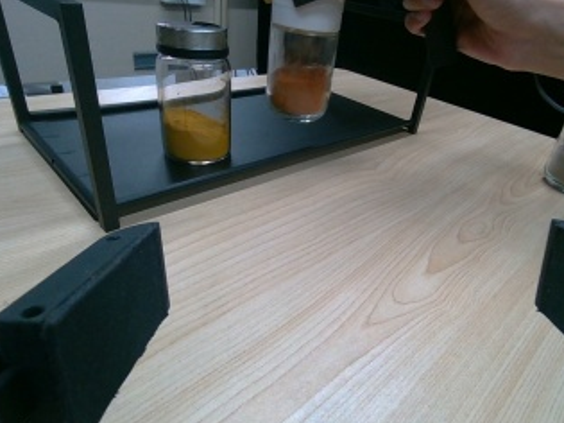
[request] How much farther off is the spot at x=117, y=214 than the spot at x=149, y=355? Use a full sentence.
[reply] Along the optical axis, the spot at x=117, y=214 is offset behind the spot at x=149, y=355 by 0.079 m.
